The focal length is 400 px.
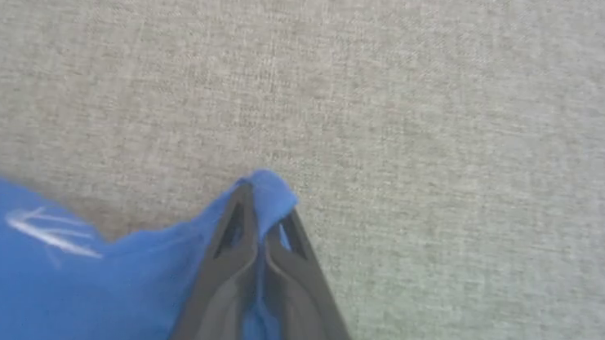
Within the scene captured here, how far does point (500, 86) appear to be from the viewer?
12.6 centimetres

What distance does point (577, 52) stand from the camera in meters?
0.13

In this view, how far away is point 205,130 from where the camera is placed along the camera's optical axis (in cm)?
10.7

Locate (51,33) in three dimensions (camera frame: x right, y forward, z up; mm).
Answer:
(-72, 105, 40)

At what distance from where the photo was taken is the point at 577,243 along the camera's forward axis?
0.12m

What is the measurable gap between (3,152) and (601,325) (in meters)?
0.16

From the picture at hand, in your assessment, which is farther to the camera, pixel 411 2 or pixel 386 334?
pixel 411 2

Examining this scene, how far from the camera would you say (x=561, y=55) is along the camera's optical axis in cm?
13.2

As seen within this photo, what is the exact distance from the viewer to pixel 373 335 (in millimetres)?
104

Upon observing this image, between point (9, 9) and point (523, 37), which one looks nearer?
point (9, 9)

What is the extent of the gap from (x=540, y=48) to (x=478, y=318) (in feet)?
0.27

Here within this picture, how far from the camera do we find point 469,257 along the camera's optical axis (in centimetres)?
11.3

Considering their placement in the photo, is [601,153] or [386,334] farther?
[601,153]

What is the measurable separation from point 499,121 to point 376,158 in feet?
0.13

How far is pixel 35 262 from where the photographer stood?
0.292 feet

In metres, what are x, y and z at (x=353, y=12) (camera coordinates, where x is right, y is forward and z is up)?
(0.015, 0.123, 0.047)

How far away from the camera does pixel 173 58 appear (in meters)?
0.11

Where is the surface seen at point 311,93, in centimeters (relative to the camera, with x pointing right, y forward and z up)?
(0.2, 11.5, 2.2)

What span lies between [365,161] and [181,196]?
0.165ft

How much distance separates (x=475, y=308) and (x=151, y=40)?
0.11 meters
